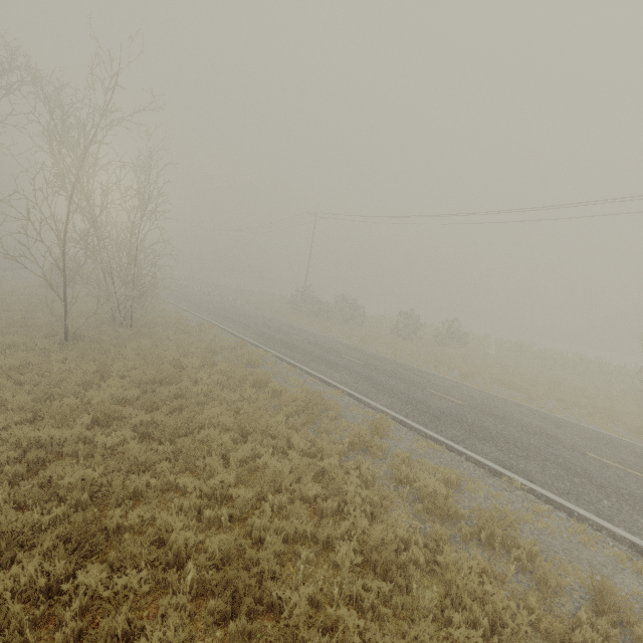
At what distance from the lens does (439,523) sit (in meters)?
6.57

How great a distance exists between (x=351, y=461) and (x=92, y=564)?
528 cm

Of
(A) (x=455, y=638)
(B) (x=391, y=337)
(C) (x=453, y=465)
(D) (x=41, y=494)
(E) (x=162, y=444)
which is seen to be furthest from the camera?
(B) (x=391, y=337)

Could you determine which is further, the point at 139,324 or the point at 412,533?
the point at 139,324

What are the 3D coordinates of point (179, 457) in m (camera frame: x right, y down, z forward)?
(-3.21, 3.07, 7.25)

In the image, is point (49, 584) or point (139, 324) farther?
point (139, 324)

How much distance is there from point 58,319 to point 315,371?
1560 cm

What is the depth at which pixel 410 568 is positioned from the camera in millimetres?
5230

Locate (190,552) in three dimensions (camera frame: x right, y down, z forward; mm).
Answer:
(-2120, 3729, 5199)

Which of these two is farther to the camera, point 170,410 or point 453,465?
point 170,410

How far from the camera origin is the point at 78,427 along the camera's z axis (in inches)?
308

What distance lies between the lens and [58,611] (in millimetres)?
3992

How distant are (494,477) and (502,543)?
2574mm

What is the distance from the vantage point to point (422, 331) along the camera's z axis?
3188 centimetres

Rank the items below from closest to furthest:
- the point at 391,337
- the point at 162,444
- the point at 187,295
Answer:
the point at 162,444, the point at 391,337, the point at 187,295

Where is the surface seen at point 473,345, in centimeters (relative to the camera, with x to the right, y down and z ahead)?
(1363, 211, 2880)

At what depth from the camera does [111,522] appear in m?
5.46

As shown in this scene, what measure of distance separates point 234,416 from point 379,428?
4536 millimetres

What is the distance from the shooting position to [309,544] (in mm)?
5750

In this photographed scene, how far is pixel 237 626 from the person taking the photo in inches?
161

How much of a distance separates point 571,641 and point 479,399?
1048 centimetres

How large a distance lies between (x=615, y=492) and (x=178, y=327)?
21.6m

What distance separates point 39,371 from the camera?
37.3ft
